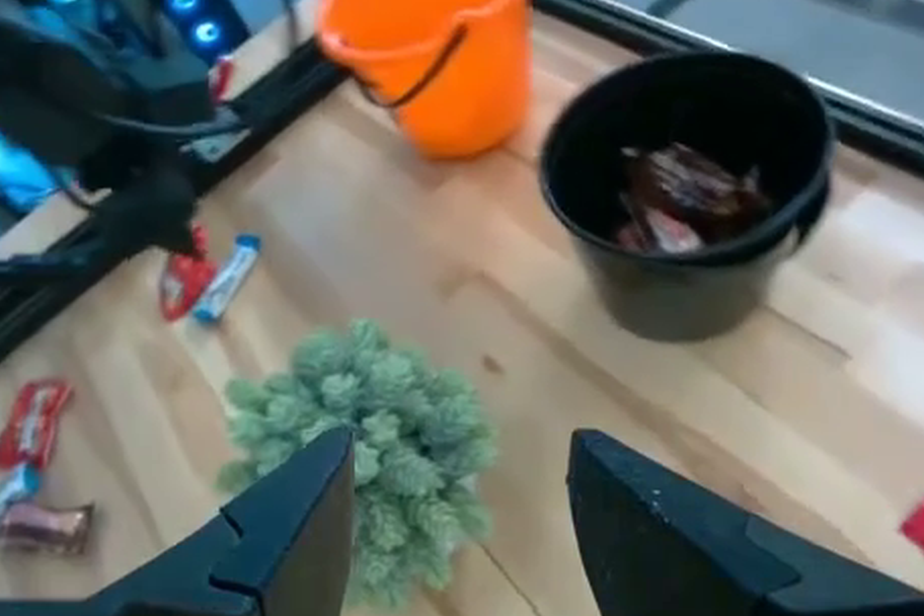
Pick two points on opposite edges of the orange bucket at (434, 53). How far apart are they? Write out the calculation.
True size: about 13.3 cm
Edge pixels: (355, 75), (527, 75)
Size in the image = 527 - 355 = 172 px
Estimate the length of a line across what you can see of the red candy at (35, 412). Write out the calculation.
True size: about 7.5 cm
Edge pixels: (18, 462), (46, 380)
Size in the image = sqrt((46 - 18)^2 + (462 - 380)^2) = 87 px
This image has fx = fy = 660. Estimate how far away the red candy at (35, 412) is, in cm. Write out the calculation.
Depth = focal length * true size / size in the image = 660 * 7.5 / 87 = 56.9 cm
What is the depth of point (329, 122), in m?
0.65
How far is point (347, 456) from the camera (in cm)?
9.7
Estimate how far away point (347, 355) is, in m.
0.35
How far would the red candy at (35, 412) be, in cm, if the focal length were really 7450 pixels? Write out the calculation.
Depth = focal length * true size / size in the image = 7450 * 7.5 / 87 = 642.2 cm
